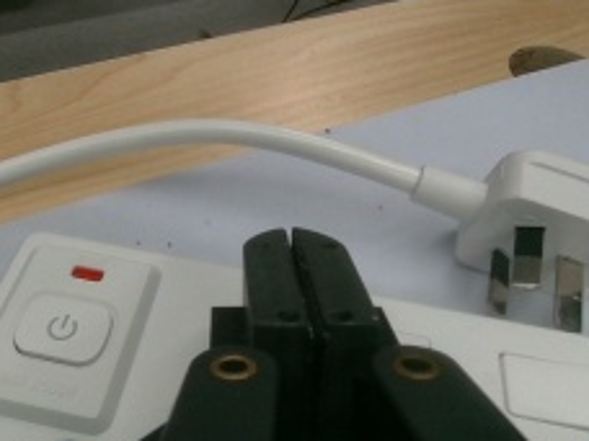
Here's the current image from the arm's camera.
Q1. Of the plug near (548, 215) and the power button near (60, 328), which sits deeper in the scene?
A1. plug

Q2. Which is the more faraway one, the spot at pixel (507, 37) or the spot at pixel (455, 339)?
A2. spot at pixel (507, 37)

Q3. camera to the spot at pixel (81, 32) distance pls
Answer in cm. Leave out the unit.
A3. 135.9

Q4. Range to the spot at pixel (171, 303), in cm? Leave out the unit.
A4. 11.6

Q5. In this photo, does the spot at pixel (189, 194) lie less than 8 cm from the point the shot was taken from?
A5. No

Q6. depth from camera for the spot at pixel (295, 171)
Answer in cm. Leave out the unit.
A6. 18.5

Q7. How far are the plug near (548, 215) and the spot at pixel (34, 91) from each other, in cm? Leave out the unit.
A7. 19.7

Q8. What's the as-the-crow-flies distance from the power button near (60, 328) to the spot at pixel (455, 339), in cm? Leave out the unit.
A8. 8.1

